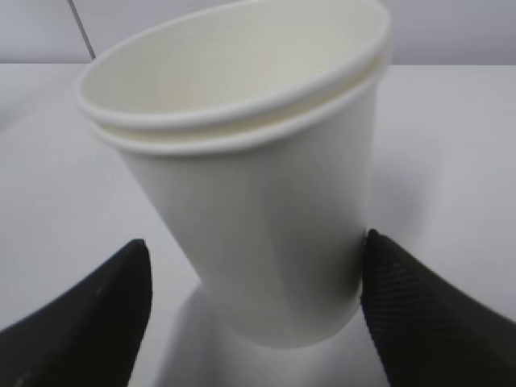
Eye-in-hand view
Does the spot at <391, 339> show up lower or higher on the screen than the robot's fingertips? Lower.
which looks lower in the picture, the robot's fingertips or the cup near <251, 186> The robot's fingertips.
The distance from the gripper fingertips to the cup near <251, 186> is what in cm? 4.6 cm.
